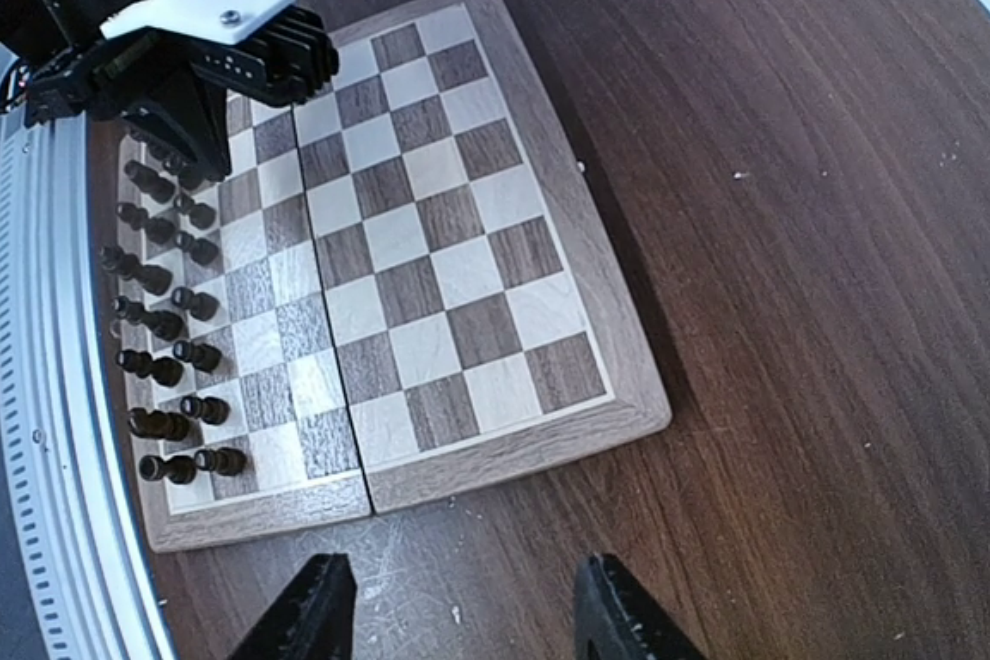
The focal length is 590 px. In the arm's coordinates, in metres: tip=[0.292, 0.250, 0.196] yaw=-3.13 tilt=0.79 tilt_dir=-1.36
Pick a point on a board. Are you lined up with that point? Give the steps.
Board: pixel (428, 334)
Where the gripper would land, going straight down: (538, 519)
Gap right in the image ≈ -0.047 m
Gap up in the image ≈ 0.089 m
Image right, in the arm's axes = (cos(yaw), sin(yaw)) = (cos(-3.13), sin(-3.13)) = (-1.000, -0.012)
Image up, in the arm's axes = (-sin(yaw), cos(yaw)) = (0.012, -1.000)
Move = gap right * image right + gap up * image up = -0.047 * (-1.000, -0.012) + 0.089 * (0.012, -1.000) = (0.048, -0.088) m
Goal = tip + move = (0.292, 0.250) + (0.048, -0.088) = (0.340, 0.162) m
Distance to move = sqrt(0.048^2 + (-0.088)^2) = 0.100 m
Lined up (within 0.02 m)? 0.100 >= 0.02, so no
